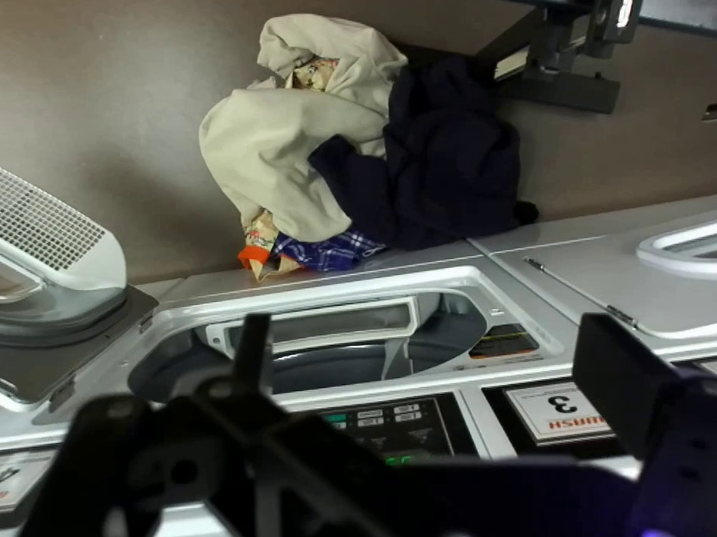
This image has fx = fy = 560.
**Question:** Give me the range from the camera to the spot at column 144, row 163. (in metres) Just the number.
**Answer:** 1.37

**Question:** Hey, which is nearer the camera, the spot at column 698, row 144 or the spot at column 475, row 441?
**Answer:** spot at column 475, row 441

**Question:** From the camera, how far is the spot at column 415, row 412? (in metres) Just the number.
**Answer:** 0.54

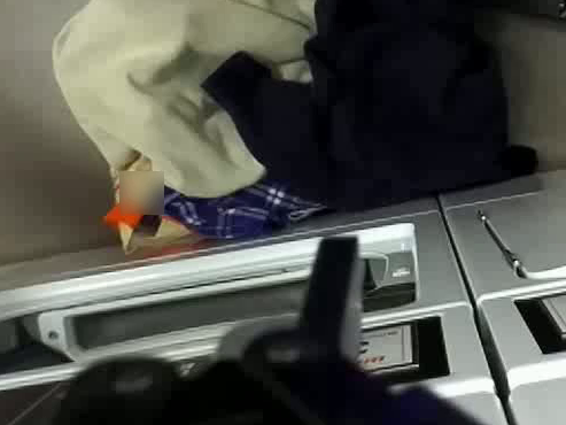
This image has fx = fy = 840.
**Question:** Give me the range from the camera to the spot at column 512, row 300. (in metres) Just the number.
**Answer:** 0.64

**Question:** Hey, which is nearer the camera, the spot at column 243, row 68 or the spot at column 556, row 355?
**Answer:** spot at column 556, row 355

**Question:** From the camera, how far is the spot at column 271, row 287? (in metres) Just the number.
**Answer:** 1.22

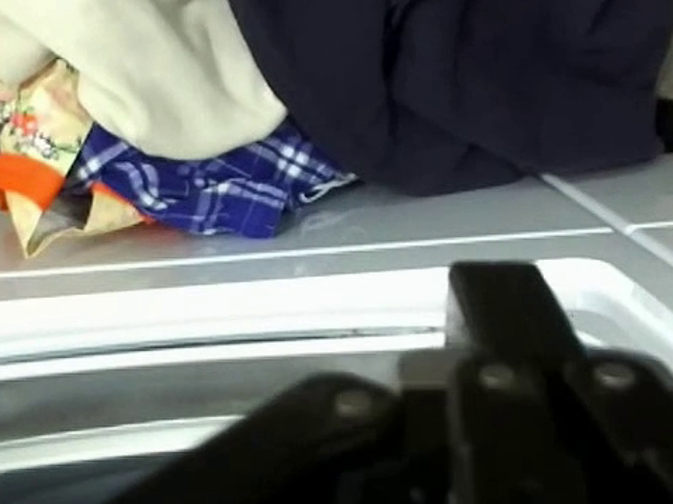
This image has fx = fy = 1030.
**Question:** Give me the range from the camera to the spot at column 239, row 221. (in metres) Just the number.
**Answer:** 0.84

**Question:** Hey, which is nearer the camera, the spot at column 125, row 360 or the spot at column 576, row 225?
**Answer:** spot at column 125, row 360

**Question:** From the camera, how far is the spot at column 145, row 295? (in metres) Just the number.
**Answer:** 0.72

